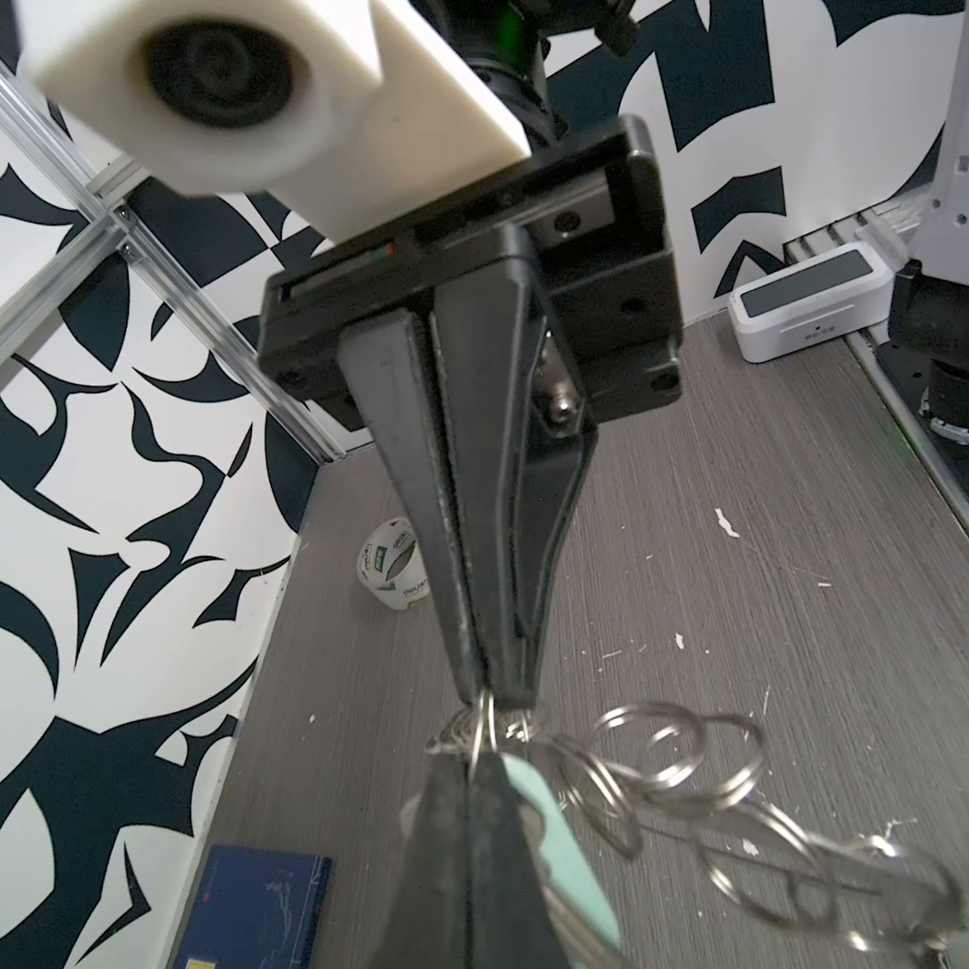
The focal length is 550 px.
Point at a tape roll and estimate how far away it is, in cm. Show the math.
Pixel: (390, 568)
Edges: (378, 527), (401, 610)
Apparent size = sqrt((401 - 378)^2 + (610 - 527)^2) = 86 px
True size: about 9.8 cm
Distance from the camera = focal length * true size / apparent size = 550 * 9.8 / 86 = 62.7 cm
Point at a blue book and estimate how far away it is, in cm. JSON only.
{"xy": [258, 894], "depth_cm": 48.4}
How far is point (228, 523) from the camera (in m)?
0.750
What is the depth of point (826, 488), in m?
0.470
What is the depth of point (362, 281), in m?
0.131
